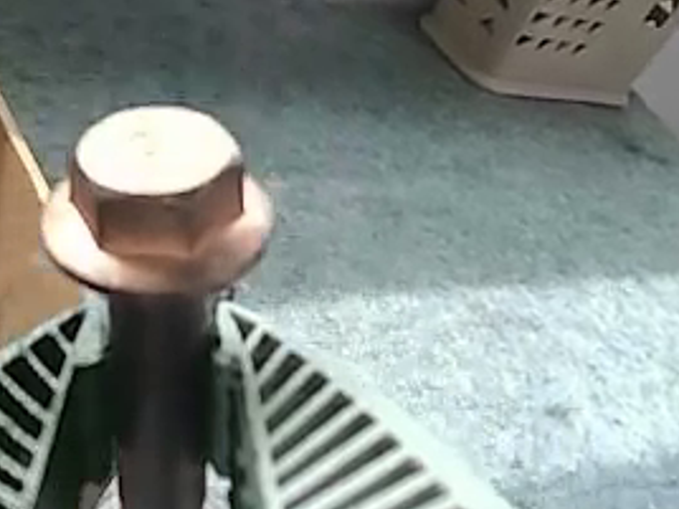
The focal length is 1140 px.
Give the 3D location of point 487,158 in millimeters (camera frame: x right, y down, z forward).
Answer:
(73, -48, 580)

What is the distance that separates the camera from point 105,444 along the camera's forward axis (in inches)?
4.80

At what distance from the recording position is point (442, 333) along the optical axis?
447 mm

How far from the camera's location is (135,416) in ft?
0.39

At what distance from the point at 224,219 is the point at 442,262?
0.38 metres

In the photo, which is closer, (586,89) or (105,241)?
(105,241)

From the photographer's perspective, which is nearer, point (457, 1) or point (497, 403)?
point (497, 403)

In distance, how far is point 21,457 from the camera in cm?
10.4

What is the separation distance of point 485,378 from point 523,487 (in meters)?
0.05

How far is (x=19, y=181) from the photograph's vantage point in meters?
0.31

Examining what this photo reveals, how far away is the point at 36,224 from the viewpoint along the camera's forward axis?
0.980 ft

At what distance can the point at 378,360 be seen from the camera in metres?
0.41

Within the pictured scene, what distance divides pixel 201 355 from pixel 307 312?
0.974 feet

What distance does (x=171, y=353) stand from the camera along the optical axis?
0.373 ft

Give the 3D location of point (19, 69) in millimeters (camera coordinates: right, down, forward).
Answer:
(-126, -73, 437)

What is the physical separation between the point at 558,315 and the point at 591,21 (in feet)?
0.60

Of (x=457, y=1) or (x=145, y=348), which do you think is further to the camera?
(x=457, y=1)
